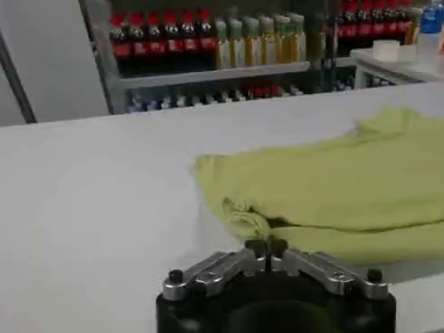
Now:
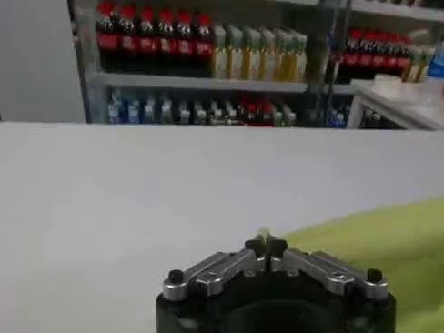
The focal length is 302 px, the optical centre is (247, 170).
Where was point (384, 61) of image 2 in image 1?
[385, 27]
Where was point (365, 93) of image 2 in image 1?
[365, 61]
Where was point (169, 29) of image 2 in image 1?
[174, 30]
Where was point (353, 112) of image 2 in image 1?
[357, 82]
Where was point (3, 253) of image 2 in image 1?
[62, 199]
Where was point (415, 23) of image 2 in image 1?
out of view
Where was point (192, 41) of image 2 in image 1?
[196, 37]
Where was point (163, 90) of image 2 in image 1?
[177, 87]
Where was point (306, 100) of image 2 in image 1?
[312, 78]
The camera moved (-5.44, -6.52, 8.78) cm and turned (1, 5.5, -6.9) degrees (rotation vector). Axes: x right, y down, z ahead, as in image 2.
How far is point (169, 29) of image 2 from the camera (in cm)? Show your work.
In image 1: (174, 30)
Lens distortion: small
Without the rotation = (174, 30) rotated by (-1, -5.5, 6.9) degrees = (161, 23)
Parallax in x = 161 − 169 = -8 px, too small to triangulate
Estimated depth ≈ 117.3 cm
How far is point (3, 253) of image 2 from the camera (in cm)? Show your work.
In image 1: (62, 199)
Lens distortion: small
Without the rotation = (62, 199) rotated by (-1, -5.5, 6.9) degrees = (17, 181)
Parallax in y = 181 − 253 = -72 px
Pixels from centre = 181 − 170 = 11 px
Depth = (focal length × move down − pixels from centre × move ahead) / parallax = (302 × (-6.52) − 11 × 8.78) / (-72) = (-1969.04 − 96.58) / (-72) = -2065.62 / (-72) = 28.7 cm
